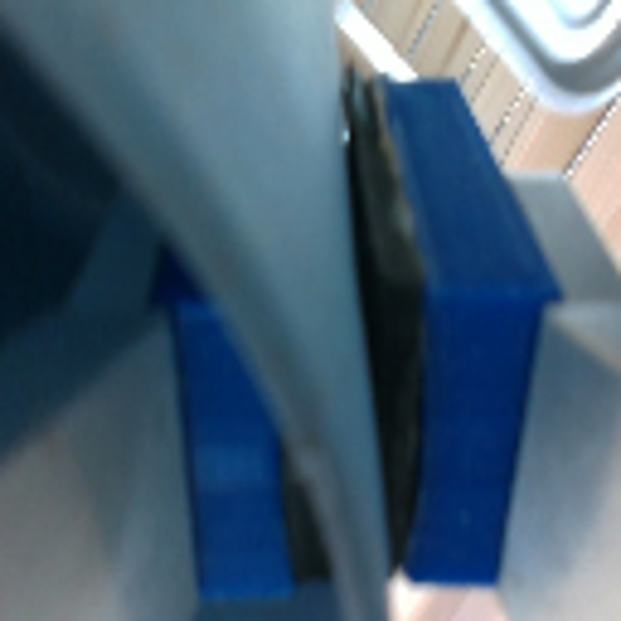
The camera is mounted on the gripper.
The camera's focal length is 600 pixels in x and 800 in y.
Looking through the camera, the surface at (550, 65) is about 0.325 m away.
